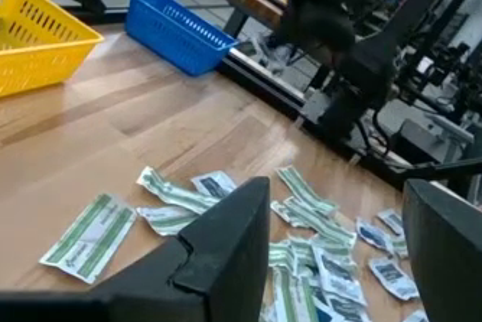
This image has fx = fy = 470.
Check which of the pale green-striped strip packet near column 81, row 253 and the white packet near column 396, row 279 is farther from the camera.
Farther: the white packet
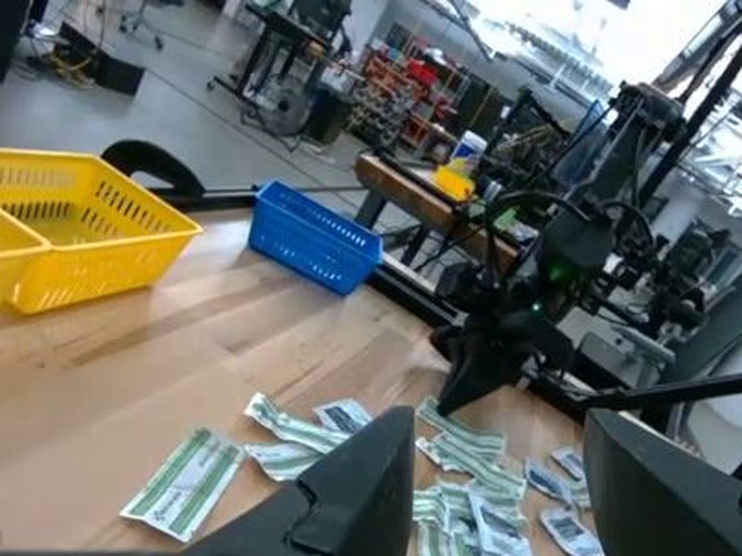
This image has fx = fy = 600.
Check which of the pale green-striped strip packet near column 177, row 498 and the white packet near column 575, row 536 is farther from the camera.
Farther: the white packet
